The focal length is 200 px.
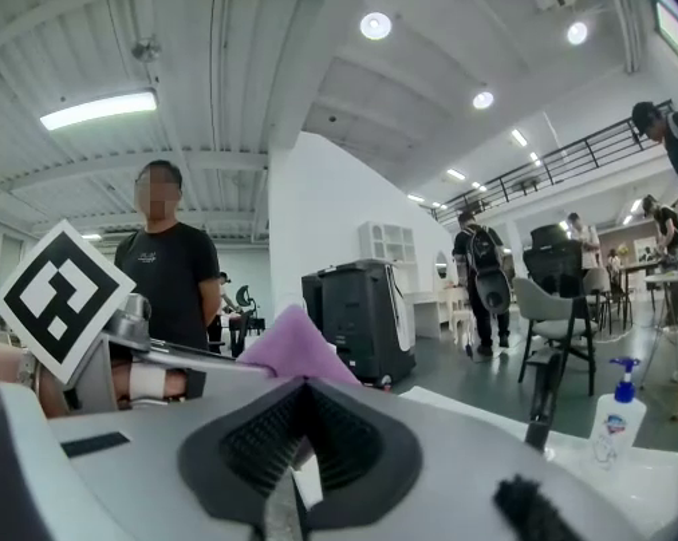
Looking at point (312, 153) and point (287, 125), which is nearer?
point (287, 125)

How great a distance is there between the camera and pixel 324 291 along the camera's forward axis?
1776 mm

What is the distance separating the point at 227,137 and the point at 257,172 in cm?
74.4

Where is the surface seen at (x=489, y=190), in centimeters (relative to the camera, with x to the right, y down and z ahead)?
(455.3, -238.1, 524.0)

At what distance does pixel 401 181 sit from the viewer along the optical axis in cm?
718.1

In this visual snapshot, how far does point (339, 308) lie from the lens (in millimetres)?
1625

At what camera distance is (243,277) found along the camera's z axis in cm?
407.5

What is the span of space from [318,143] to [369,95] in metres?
2.968

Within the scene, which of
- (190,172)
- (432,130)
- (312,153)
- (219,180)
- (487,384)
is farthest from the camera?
(432,130)

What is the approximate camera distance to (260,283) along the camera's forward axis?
4.239 metres

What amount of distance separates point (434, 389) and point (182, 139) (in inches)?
134.44

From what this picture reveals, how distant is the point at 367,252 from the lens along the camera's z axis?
9.924 ft

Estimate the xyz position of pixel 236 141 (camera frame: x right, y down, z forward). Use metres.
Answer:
(-1.128, -1.503, 1.907)

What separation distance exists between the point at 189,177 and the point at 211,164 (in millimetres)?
471

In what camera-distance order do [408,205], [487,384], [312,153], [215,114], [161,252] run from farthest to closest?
[408,205]
[312,153]
[215,114]
[487,384]
[161,252]

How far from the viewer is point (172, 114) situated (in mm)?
1188

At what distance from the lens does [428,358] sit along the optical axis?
6.893 feet

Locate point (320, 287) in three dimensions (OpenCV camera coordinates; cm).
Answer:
(-18.4, 17.3, 206.4)

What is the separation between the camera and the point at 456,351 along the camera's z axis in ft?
7.221

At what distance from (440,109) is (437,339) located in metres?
6.140

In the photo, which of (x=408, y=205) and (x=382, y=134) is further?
(x=382, y=134)

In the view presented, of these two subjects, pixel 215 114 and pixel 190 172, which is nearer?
pixel 215 114

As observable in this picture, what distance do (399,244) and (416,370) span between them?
2047 mm
